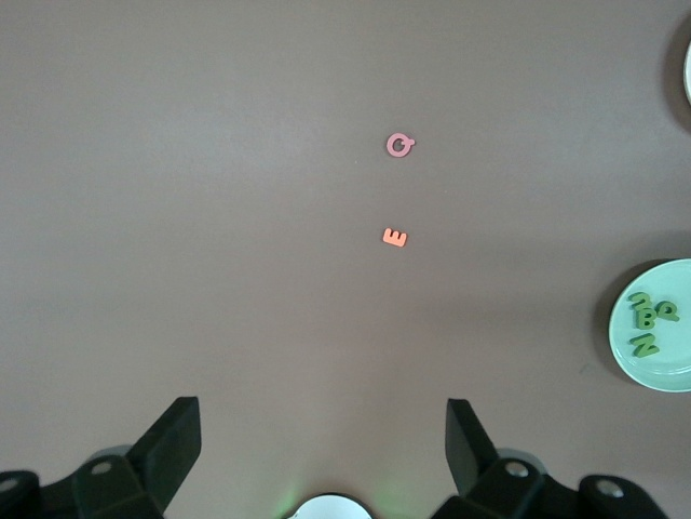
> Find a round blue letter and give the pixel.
Not visible
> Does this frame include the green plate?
Yes
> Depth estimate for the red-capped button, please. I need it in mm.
Not visible
